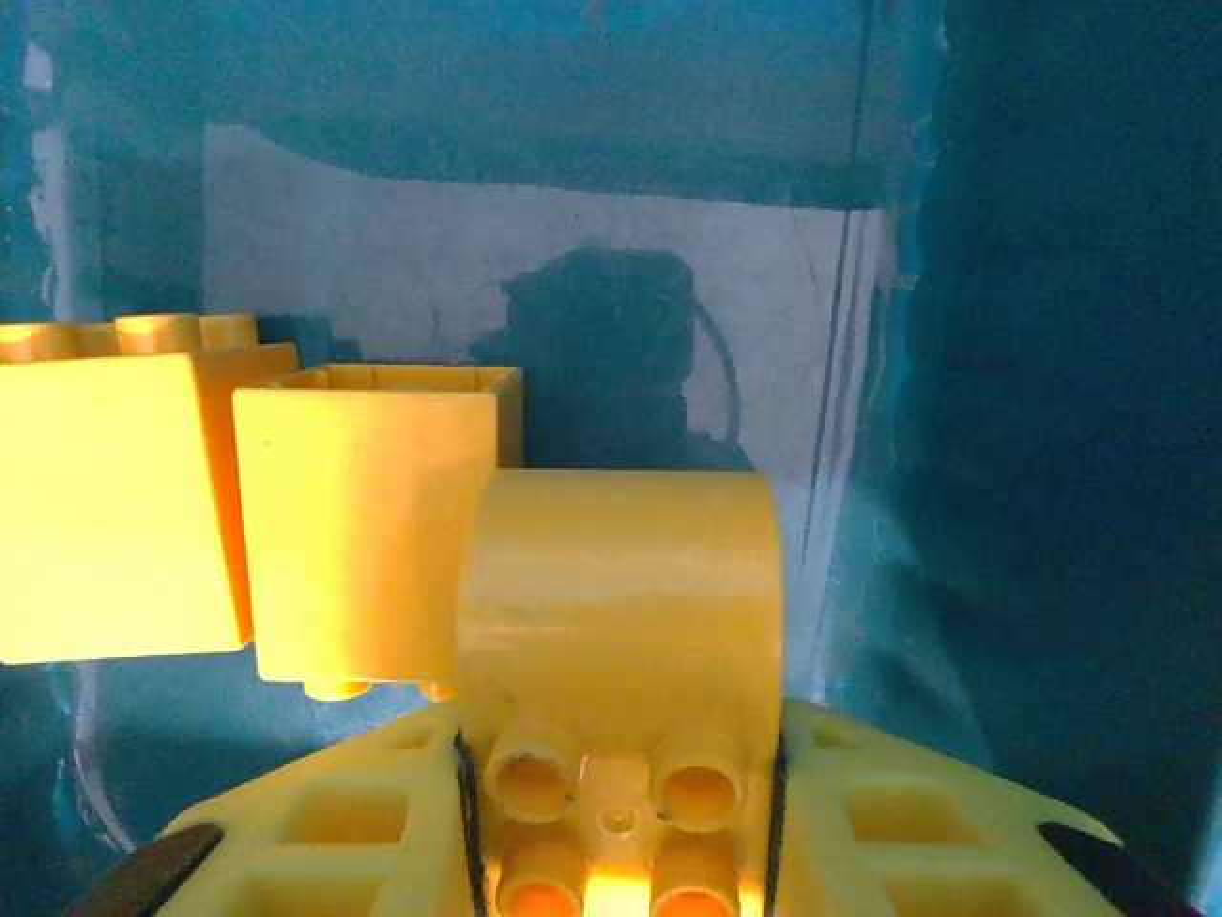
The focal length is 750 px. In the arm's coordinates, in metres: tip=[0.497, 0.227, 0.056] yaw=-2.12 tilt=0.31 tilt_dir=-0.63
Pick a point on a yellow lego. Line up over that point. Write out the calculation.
Yellow lego: pixel (621, 633)
Spot straight below the gripper: (624, 743)
Gap right in the image ~ -0.001 m
Gap up in the image ~ 0.022 m
Image right, in the arm's axes = (cos(yaw), sin(yaw)) = (cos(-2.12), sin(-2.12)) = (-0.522, -0.853)
Image up, in the arm's axes = (-sin(yaw), cos(yaw)) = (0.853, -0.522)
Move = gap right * image right + gap up * image up = -0.001 * (-0.522, -0.853) + 0.022 * (0.853, -0.522) = (0.019, -0.011) m
Target = tip + move = (0.497, 0.227) + (0.019, -0.011) = (0.516, 0.216) m
Distance to move = sqrt(0.019**2 + (-0.011)**2) = 0.022 m
Lined up to begin with (within 0.02 m)? 0.022 >= 0.02, so no
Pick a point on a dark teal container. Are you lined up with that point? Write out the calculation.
Dark teal container: pixel (1032, 383)
Spot straight below the gripper: (624, 743)
Gap right in the image ~ 0.053 m
Gap up in the image ~ 0.044 m
Image right, in the arm's axes = (cos(yaw), sin(yaw)) = (cos(-2.12), sin(-2.12)) = (-0.522, -0.853)
Image up, in the arm's axes = (-sin(yaw), cos(yaw)) = (0.853, -0.522)
Move = gap right * image right + gap up * image up = 0.053 * (-0.522, -0.853) + 0.044 * (0.853, -0.522) = (0.010, -0.068) m
Target = tip + move = (0.497, 0.227) + (0.010, -0.068) = (0.507, 0.159) m
Distance to move = sqrt(0.010**2 + (-0.068)**2) = 0.069 m
Lined up (within 0.02 m)? 0.069 >= 0.02, so no
